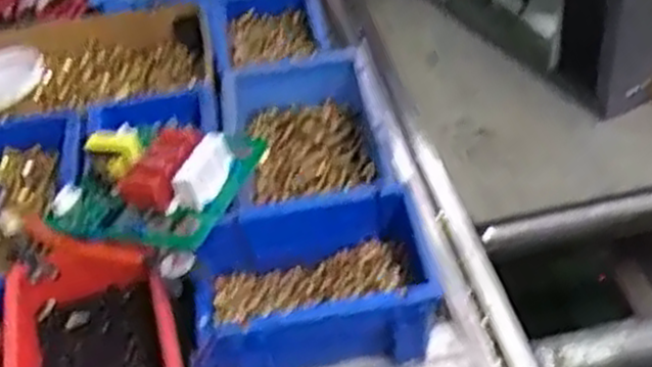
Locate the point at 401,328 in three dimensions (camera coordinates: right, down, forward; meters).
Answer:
(0.046, 0.089, 0.489)

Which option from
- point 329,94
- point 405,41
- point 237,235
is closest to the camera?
point 237,235

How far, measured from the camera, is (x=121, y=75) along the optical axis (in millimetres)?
805

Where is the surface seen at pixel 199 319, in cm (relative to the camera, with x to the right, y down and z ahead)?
(-8.1, 8.7, 52.3)

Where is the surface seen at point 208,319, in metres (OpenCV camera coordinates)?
(-0.076, 0.089, 0.530)

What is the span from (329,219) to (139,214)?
0.129 m

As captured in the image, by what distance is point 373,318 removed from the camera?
48.7 centimetres

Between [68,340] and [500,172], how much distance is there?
367 millimetres

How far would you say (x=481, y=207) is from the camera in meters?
0.661

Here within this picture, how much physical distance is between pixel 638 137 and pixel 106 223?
0.449 meters

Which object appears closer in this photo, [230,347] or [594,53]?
[230,347]

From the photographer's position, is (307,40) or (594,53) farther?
(307,40)

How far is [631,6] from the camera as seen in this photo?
0.666 meters

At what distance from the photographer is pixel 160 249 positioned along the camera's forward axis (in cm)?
53.2

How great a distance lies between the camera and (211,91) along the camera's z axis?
68.0cm

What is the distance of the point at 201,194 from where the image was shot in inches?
21.53

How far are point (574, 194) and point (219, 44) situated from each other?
337 millimetres

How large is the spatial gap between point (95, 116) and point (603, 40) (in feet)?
1.391

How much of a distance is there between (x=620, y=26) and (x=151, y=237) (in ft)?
1.393

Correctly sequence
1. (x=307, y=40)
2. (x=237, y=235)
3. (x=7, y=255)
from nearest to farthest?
(x=237, y=235), (x=7, y=255), (x=307, y=40)

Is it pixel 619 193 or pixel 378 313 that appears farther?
pixel 619 193

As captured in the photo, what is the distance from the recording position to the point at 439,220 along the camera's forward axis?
67.2 cm

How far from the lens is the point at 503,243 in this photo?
2.216ft
